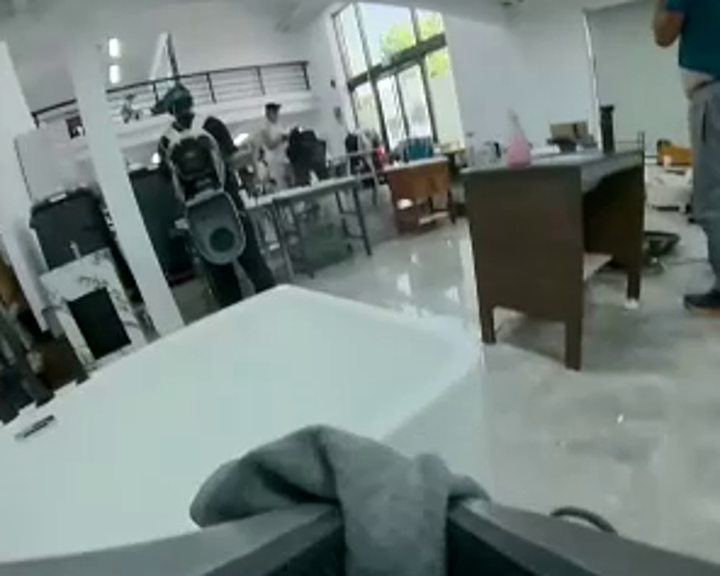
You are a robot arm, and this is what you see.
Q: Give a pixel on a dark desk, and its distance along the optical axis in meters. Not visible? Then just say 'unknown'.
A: x=550, y=219, 1.13 m
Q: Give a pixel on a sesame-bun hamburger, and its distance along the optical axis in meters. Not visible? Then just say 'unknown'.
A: unknown
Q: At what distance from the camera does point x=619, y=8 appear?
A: ~3.51 m
